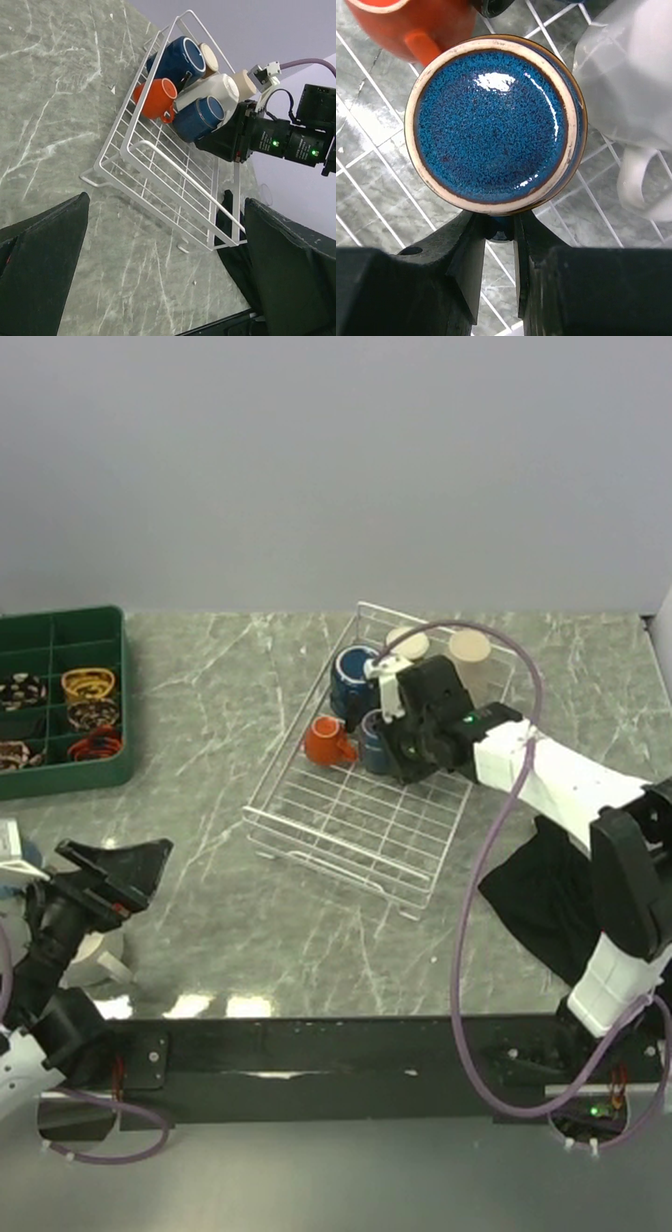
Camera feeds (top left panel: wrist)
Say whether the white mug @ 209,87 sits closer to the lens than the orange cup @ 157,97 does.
Nope.
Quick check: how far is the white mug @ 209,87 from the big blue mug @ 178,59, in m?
0.081
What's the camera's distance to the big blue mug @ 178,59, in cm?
49.0
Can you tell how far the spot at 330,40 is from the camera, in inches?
32.3
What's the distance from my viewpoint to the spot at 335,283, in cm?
6.1
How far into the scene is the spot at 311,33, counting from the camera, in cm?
78.7
